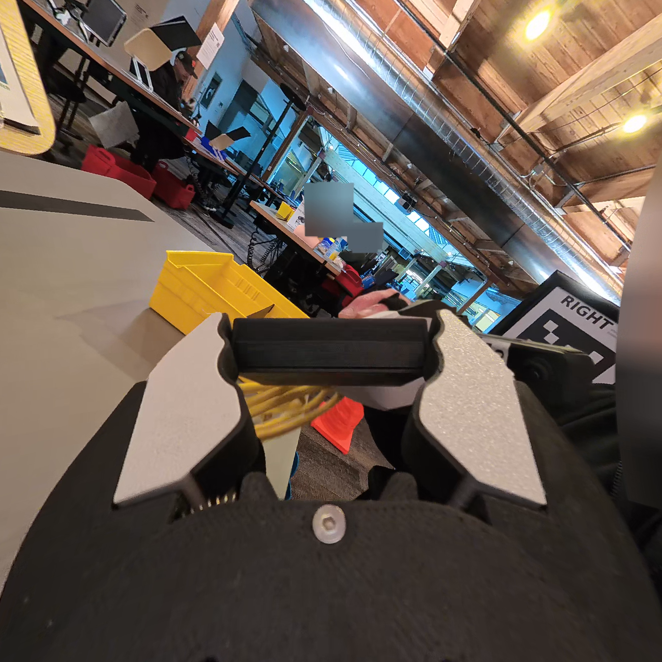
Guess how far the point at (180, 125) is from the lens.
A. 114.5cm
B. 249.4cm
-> B
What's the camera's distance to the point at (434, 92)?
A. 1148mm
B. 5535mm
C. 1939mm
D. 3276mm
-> D
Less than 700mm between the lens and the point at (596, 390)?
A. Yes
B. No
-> A
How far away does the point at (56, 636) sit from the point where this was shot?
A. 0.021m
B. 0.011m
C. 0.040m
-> C
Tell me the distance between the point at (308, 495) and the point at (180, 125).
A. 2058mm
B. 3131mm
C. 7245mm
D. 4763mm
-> B
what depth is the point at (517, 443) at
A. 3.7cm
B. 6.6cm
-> B
